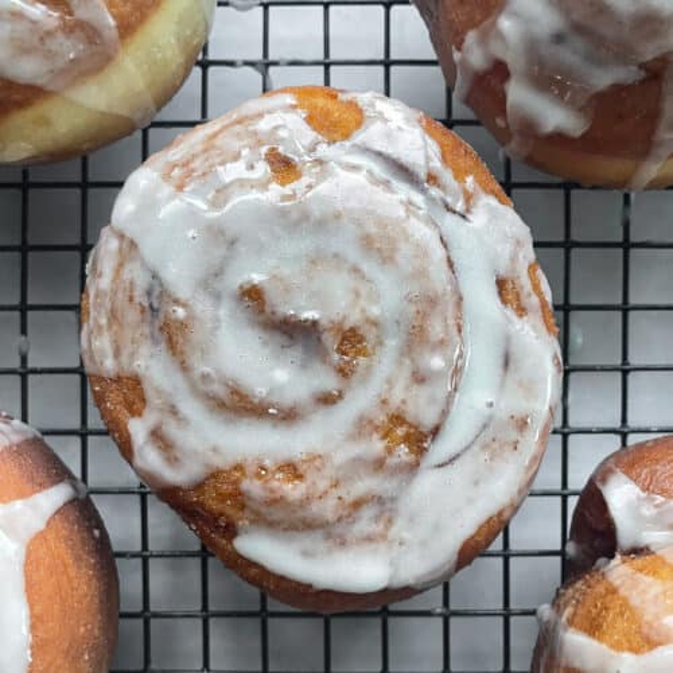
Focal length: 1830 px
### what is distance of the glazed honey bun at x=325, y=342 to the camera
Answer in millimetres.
357

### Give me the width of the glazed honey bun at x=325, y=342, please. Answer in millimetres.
100

